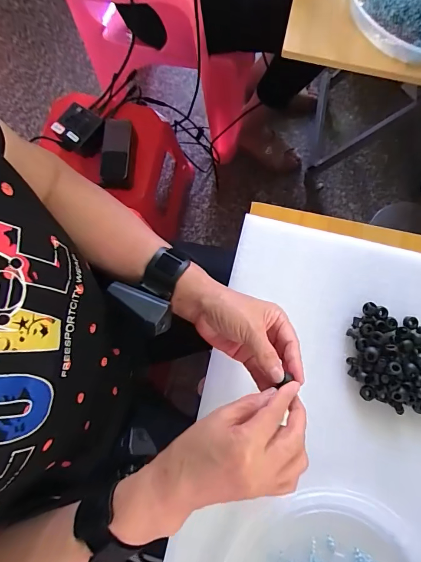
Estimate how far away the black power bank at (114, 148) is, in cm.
74.2
